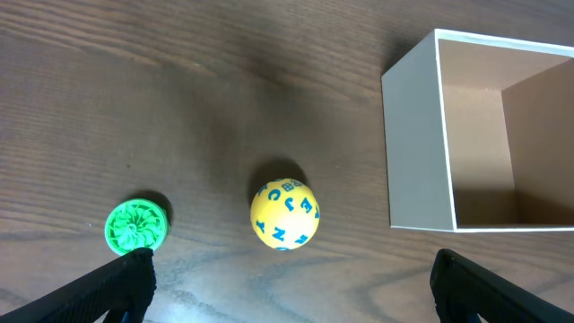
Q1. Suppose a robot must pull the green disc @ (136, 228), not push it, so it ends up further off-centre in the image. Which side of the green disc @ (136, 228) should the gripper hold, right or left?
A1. left

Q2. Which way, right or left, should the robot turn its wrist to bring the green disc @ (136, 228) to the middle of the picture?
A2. left

